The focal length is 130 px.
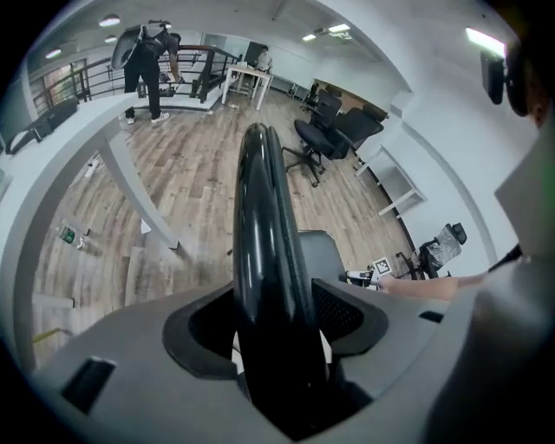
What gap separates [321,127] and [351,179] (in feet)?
3.342

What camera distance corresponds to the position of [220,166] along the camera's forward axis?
1099 mm

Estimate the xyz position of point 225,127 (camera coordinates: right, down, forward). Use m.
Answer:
(-0.715, -1.247, 1.486)

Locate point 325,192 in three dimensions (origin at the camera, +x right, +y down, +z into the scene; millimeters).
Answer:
(576, -320, 1538)

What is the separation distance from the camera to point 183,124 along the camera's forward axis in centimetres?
123.0

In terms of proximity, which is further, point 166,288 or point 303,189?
point 303,189

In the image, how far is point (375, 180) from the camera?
8.936 ft

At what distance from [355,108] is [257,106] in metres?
1.947

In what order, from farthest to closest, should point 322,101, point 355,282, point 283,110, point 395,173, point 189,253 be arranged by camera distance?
point 283,110
point 395,173
point 322,101
point 189,253
point 355,282

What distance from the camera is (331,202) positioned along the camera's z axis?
4.866 feet

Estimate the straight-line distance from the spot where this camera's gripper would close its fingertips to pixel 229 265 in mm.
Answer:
732

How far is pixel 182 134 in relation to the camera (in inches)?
44.49

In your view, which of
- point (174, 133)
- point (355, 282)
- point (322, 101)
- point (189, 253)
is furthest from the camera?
point (322, 101)

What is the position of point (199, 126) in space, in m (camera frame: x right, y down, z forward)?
(-1.007, -1.187, 1.311)

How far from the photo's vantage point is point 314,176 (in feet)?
4.844

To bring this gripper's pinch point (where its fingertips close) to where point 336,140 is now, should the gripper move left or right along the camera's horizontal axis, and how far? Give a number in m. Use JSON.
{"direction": "right", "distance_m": 0.633}

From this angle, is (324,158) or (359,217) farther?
(324,158)

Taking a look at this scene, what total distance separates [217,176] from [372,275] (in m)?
1.228

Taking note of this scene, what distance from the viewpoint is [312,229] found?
116.7 centimetres

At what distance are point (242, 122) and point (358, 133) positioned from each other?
1.634m

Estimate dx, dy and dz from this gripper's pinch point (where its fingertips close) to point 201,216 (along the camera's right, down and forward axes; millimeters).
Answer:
(-531, -71, 701)

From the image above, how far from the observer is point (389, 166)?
7.771 feet

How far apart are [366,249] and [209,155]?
1.946m

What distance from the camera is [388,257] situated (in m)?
1.422

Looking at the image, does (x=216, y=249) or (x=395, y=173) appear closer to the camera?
(x=216, y=249)

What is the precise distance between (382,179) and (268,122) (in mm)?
2825

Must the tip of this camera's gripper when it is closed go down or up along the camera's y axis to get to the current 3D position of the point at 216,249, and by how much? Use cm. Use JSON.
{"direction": "down", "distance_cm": 13.5}
